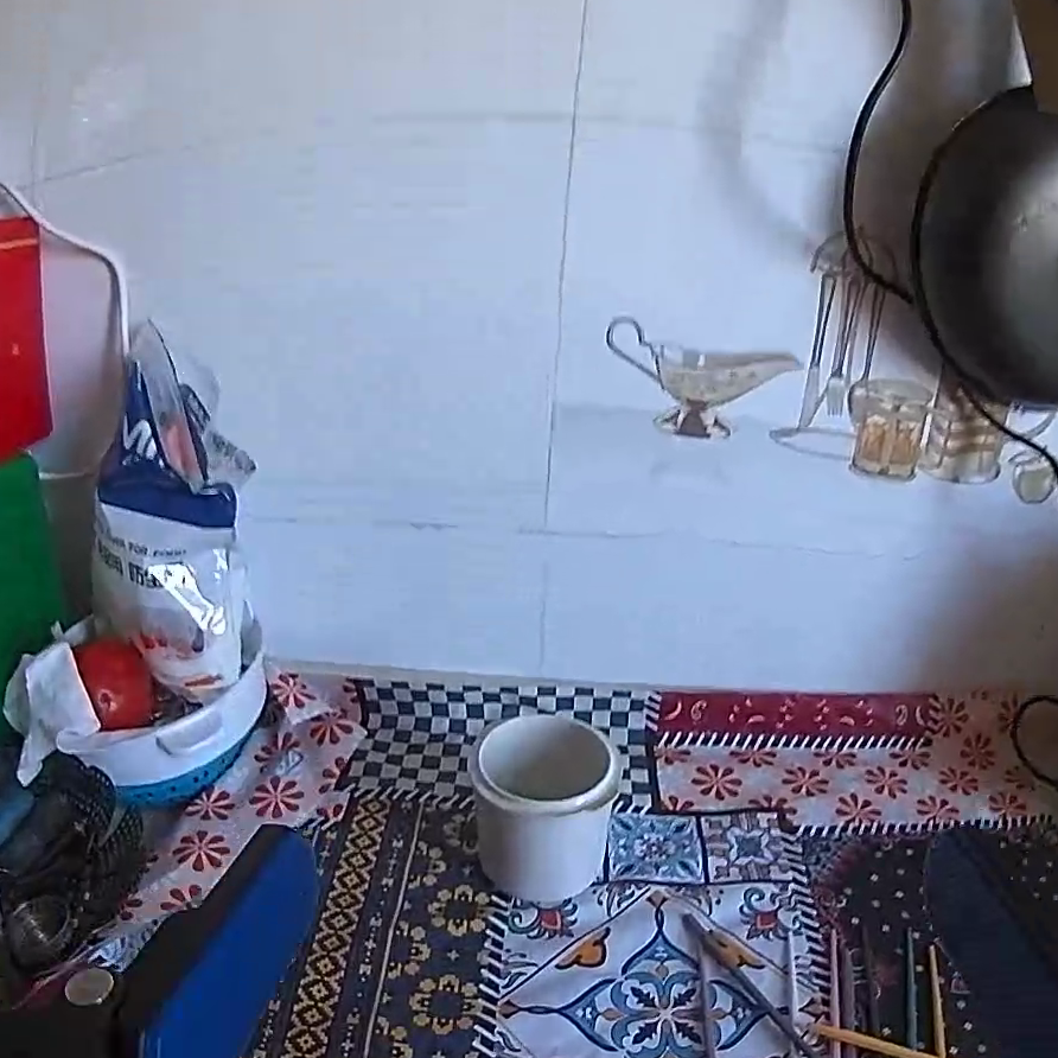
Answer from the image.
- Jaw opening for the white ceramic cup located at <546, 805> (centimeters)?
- 8.0 cm
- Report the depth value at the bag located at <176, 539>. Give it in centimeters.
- 38.8 cm
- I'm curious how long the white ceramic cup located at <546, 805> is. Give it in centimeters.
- 12.3 cm
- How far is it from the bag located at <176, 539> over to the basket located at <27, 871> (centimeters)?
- 23.6 cm
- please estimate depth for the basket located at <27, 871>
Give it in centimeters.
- 32.0 cm
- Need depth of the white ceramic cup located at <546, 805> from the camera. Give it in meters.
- 0.399 m
